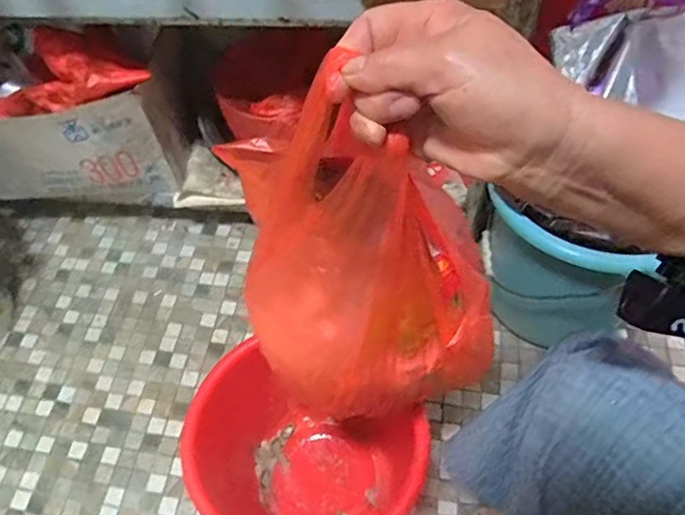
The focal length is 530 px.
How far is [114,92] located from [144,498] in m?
0.63

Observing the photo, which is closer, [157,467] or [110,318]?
[157,467]

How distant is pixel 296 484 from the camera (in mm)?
782

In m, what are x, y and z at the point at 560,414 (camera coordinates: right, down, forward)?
(0.167, 0.121, 0.410)

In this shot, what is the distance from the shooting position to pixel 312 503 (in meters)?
0.77

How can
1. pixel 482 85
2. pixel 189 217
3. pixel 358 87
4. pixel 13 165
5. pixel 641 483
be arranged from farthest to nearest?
pixel 189 217 > pixel 13 165 > pixel 641 483 > pixel 358 87 > pixel 482 85

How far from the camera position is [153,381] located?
894 mm

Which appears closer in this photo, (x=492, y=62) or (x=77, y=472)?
(x=492, y=62)

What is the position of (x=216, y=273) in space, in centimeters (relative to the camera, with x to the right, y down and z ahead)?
(-24.3, 3.2, 101.6)

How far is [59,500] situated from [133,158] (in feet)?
1.89

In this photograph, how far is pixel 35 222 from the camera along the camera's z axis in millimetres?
1110

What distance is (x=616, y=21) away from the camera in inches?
27.87

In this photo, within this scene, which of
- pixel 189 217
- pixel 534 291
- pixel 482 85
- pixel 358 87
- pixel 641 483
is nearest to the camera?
pixel 482 85

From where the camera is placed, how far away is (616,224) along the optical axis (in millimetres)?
296

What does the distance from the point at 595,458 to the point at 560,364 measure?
0.07 meters

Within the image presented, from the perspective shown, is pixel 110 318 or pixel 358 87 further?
pixel 110 318

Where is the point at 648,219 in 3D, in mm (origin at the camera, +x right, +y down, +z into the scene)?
(158, -19, 288)

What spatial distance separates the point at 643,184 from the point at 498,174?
2.71 inches

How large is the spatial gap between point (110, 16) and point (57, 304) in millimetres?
539

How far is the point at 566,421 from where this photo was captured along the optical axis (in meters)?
0.41

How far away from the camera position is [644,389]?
15.33 inches

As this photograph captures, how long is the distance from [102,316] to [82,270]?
0.410 ft

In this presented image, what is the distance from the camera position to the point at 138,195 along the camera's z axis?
1.02 m
